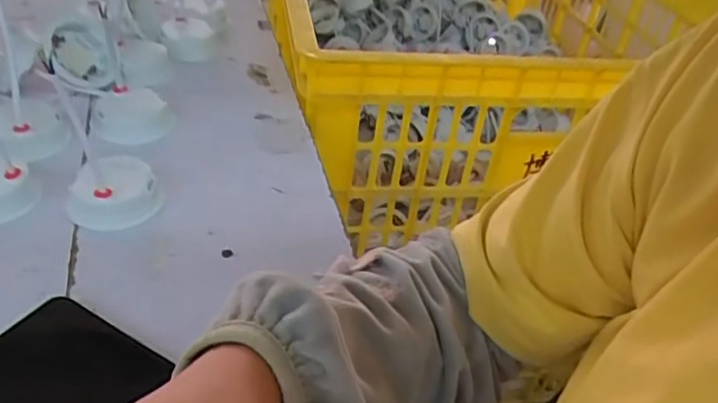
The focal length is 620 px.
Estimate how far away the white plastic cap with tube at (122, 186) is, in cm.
46.9
